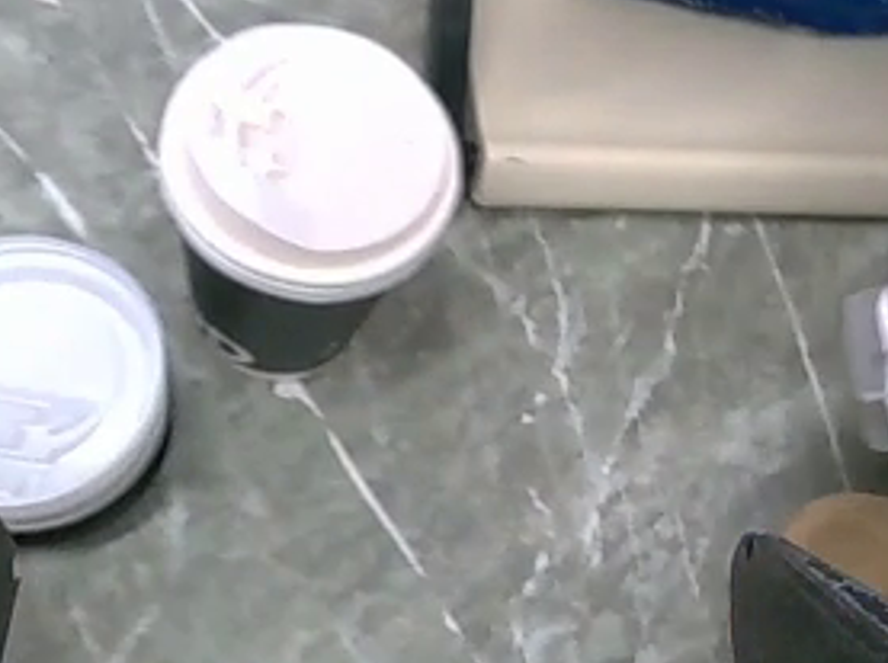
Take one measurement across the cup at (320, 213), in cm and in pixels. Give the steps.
Real size ≈ 8.6 cm
Opposite edges: (183, 81), (395, 285)
Size in pixels = √((395 − 183)² + (285 − 81)²) = 294 px
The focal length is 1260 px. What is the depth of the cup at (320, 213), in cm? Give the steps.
Distance from the camera = focal length × real size ÷ size in pixels = 1260 × 8.6 ÷ 294 = 36.9 cm
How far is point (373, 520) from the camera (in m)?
0.45
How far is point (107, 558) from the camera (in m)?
0.43
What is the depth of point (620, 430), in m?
0.48
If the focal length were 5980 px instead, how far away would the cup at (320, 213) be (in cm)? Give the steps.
Distance from the camera = focal length × real size ÷ size in pixels = 5980 × 8.6 ÷ 294 = 174.9 cm
